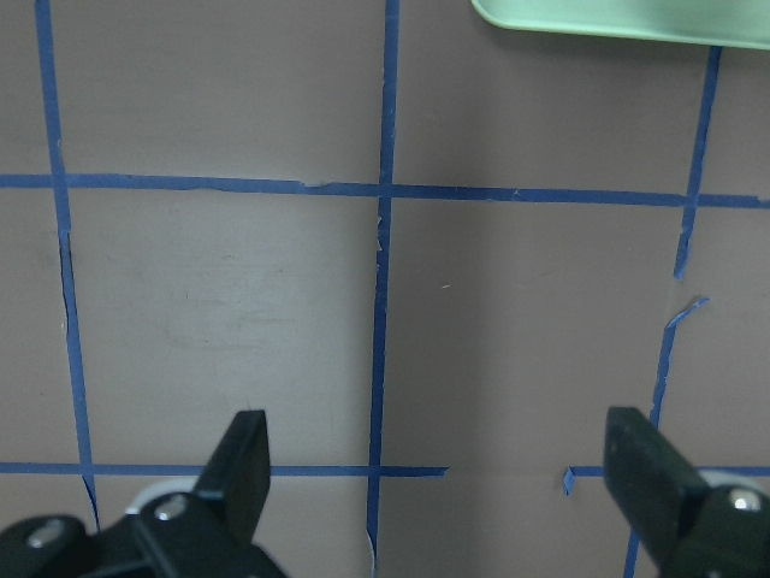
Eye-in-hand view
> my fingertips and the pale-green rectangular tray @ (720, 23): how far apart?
approx. 40 centimeters
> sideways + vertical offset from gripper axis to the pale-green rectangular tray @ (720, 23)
22 centimeters right, then 17 centimeters up
